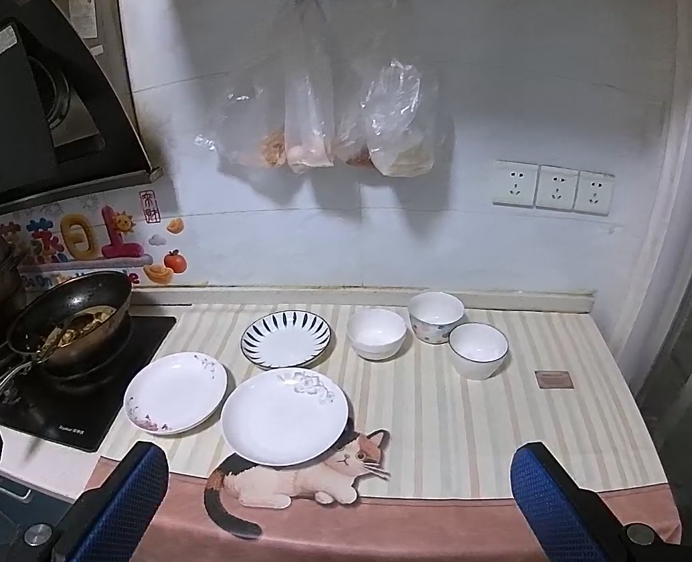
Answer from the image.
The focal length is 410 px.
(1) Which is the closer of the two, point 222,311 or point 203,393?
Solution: Point 203,393
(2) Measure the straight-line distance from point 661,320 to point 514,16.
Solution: Roughly 66.1 cm
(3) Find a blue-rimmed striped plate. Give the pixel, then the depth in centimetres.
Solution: 286,338, 86.2 cm
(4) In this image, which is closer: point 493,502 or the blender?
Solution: Not in frame
